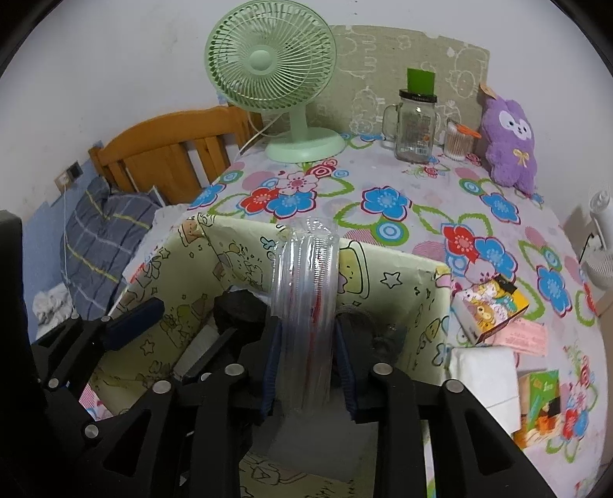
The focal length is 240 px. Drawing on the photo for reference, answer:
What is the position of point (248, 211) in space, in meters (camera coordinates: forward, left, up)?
(0.345, 0.086, 0.056)

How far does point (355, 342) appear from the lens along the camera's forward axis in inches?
3.69

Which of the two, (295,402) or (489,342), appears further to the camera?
(489,342)

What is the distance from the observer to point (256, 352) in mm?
86

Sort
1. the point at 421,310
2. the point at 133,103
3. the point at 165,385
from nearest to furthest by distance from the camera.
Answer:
the point at 165,385, the point at 421,310, the point at 133,103

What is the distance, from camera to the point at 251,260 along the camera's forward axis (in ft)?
0.609

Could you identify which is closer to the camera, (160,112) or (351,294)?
(351,294)

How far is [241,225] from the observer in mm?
166

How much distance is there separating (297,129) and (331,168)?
0.125 meters

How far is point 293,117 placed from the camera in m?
0.434

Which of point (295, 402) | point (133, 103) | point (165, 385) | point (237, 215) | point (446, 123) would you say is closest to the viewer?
point (165, 385)

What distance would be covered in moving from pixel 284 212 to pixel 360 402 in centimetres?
29.3

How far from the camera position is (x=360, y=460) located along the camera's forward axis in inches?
4.59

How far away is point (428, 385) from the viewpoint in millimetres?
68

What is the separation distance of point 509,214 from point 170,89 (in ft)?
2.956

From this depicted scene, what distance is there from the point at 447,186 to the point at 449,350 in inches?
11.42

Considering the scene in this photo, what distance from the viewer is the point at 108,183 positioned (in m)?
0.833

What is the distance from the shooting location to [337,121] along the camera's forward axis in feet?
1.740

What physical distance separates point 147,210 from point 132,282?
0.763 metres

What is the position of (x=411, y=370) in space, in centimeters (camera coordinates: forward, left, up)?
(10.8, -5.7, -6.5)

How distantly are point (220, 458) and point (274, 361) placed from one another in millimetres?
49

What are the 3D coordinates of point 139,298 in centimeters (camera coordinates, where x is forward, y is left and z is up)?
(13.9, 12.0, -3.4)

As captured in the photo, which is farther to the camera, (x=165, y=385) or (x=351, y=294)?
(x=351, y=294)
